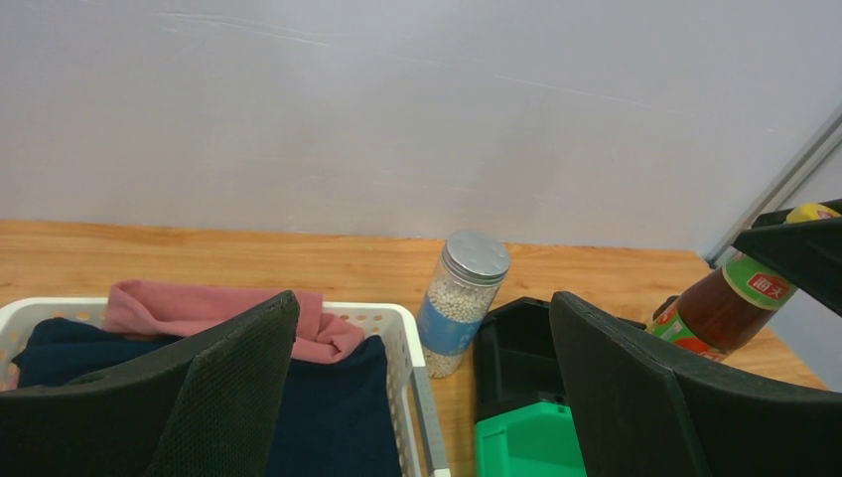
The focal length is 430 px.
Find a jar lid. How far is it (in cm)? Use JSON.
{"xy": [475, 255], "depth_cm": 35.8}
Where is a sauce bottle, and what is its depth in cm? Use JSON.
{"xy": [723, 308], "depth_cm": 29.4}
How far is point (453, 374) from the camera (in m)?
0.443
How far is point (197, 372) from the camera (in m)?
0.081
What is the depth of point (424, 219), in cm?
58.1
